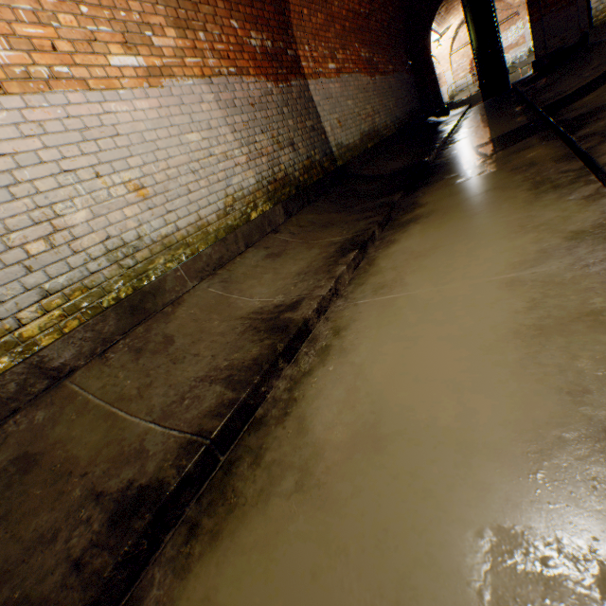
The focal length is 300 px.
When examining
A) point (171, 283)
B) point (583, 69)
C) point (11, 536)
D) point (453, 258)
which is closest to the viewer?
point (11, 536)

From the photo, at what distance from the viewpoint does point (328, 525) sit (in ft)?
3.01

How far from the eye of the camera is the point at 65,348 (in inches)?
82.3

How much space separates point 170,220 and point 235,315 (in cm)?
129

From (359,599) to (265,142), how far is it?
4.72 meters

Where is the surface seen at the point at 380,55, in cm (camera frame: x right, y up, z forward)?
(232, 745, 912)

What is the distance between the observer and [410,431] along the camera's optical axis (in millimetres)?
1062

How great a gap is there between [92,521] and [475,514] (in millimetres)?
1390

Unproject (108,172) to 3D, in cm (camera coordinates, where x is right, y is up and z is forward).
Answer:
(-166, 111, 258)

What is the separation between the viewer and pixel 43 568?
3.62 ft

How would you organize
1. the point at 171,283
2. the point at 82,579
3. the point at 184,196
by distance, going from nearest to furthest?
1. the point at 82,579
2. the point at 171,283
3. the point at 184,196

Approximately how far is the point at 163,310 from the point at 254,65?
3899 millimetres

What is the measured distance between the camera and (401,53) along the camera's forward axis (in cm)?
1128

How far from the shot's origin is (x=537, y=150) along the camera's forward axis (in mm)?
3291

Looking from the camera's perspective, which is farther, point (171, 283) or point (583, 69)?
point (583, 69)

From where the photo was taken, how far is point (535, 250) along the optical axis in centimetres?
167

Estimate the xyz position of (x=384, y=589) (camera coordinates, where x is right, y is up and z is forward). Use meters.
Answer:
(0.20, -0.69, 0.73)

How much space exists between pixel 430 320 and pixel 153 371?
5.77ft

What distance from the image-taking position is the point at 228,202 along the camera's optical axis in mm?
3600

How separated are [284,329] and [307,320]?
0.56 ft

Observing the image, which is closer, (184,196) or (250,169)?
(184,196)

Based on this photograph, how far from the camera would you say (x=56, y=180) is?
2.28m
